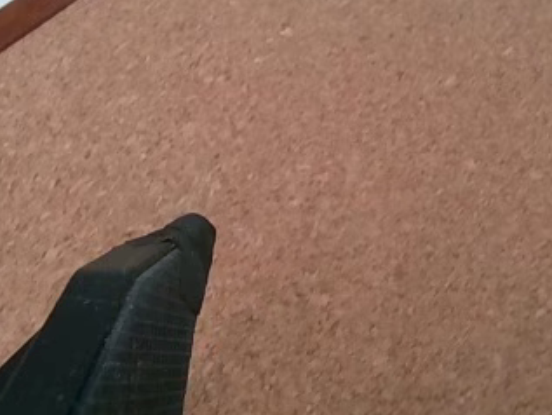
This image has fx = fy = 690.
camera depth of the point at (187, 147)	21.2 cm.
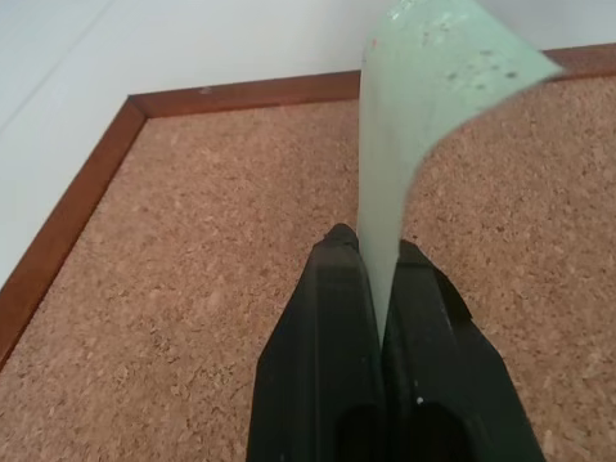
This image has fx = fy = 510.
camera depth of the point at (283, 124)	20.1 cm.
